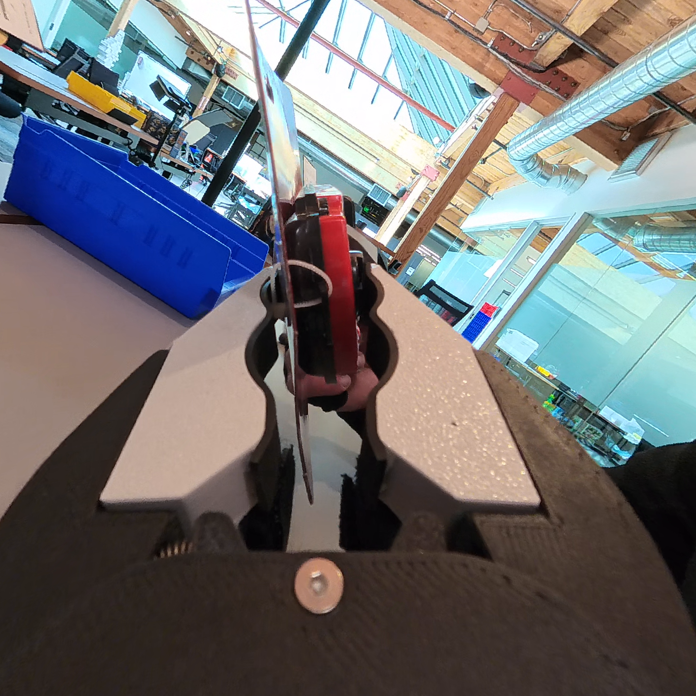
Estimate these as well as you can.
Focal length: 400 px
Which has the larger distance to the camera, the surface at (613,19) or the blue plastic bin at (130,226)?
surface at (613,19)

The surface at (659,236) vs the surface at (562,577): is the first one farther from the camera? Write 1 for yes and 0 for no.
1

the depth at the surface at (454,481) (centimetres)? Digits only.
6.9

The surface at (613,19) from the blue plastic bin at (130,226), distance (centimetres)? Digits only.
410.9

